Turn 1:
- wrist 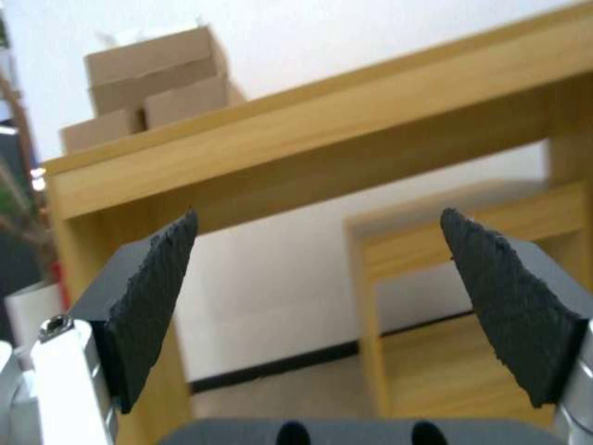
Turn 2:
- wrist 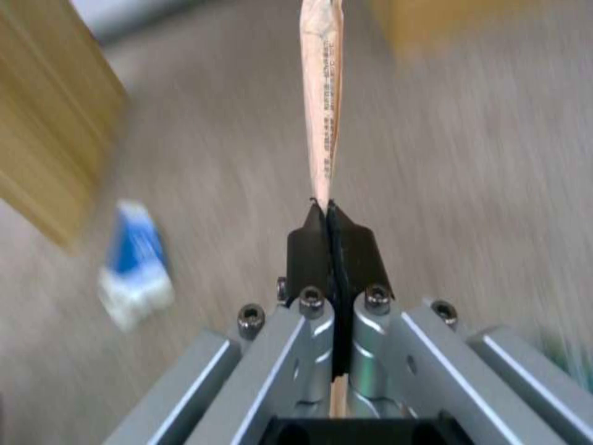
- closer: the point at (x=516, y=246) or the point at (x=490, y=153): point at (x=516, y=246)
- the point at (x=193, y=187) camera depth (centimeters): 51.1
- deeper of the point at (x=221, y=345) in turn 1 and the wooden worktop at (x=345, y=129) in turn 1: point at (x=221, y=345) in turn 1
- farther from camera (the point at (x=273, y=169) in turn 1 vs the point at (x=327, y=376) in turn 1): point at (x=327, y=376) in turn 1
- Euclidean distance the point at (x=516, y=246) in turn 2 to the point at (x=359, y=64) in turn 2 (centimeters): 34.1
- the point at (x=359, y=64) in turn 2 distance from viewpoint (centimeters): 53.9
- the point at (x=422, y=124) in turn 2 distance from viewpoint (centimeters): 44.0
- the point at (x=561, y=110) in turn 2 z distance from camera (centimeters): 38.9
